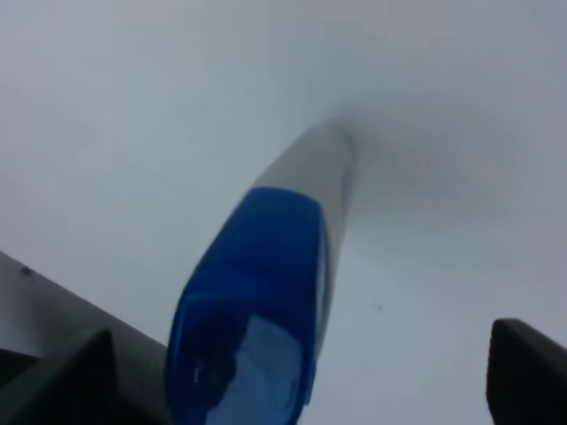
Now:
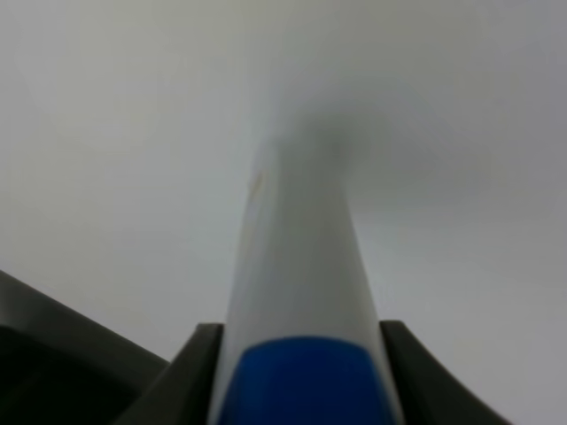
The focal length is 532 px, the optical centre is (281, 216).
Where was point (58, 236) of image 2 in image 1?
[122, 250]
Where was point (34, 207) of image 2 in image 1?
[105, 225]
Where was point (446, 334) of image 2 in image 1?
[452, 338]
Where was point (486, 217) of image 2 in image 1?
[478, 228]
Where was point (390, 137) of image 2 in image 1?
[393, 160]
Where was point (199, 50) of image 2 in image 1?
[241, 94]
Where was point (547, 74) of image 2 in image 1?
[516, 106]
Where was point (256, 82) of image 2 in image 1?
[285, 118]
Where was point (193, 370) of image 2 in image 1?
on the gripper
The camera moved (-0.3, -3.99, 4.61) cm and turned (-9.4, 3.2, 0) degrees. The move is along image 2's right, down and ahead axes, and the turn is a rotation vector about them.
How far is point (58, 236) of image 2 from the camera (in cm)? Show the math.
Match in image 1: (122, 250)
Lens distortion: small
Corrected for the turn = (122, 250) rotated by (9.4, -3.2, 0) degrees = (88, 162)
Parallax in y = 162 - 236 = -74 px
Pixels from centre = 162 - 216 = -54 px
Depth = (focal length * move down - pixels from centre * move ahead) / parallax = (532 * (-3.99) - (-54) * 4.61) / (-74) = (-2122.68 - (-248.94)) / (-74) = -1873.74 / (-74) = 25.3 cm
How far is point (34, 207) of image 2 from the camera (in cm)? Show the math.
Match in image 1: (105, 225)
Lens distortion: small
Corrected for the turn = (105, 225) rotated by (9.4, -3.2, 0) degrees = (69, 136)
Parallax in y = 136 - 207 = -71 px
Pixels from centre = 136 - 216 = -80 px
Depth = (focal length * move down - pixels from centre * move ahead) / parallax = (532 * (-3.99) - (-80) * 4.61) / (-71) = (-2122.68 - (-368.8)) / (-71) = -1753.88 / (-71) = 24.7 cm
